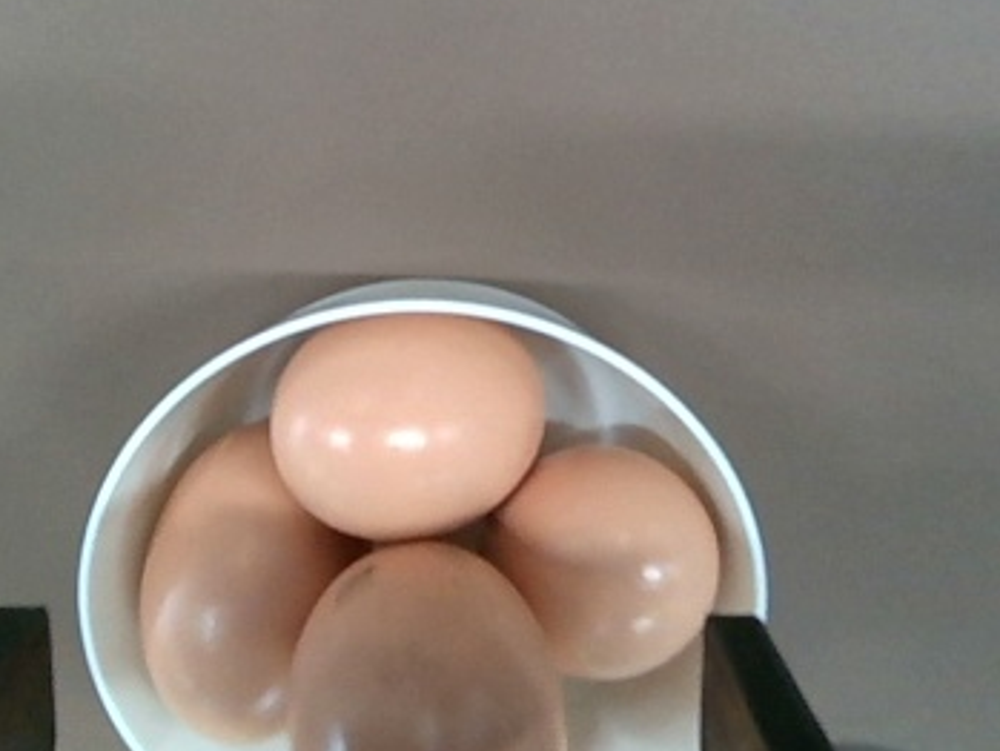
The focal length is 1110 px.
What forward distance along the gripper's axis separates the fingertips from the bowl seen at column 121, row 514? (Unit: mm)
34
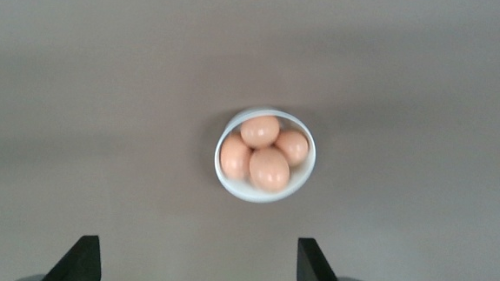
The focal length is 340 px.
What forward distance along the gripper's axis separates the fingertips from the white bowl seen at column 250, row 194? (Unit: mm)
242
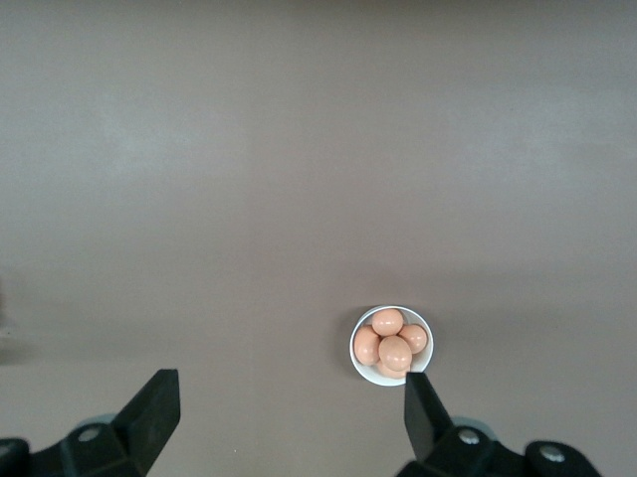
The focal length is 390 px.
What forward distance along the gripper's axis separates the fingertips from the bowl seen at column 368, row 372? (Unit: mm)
369
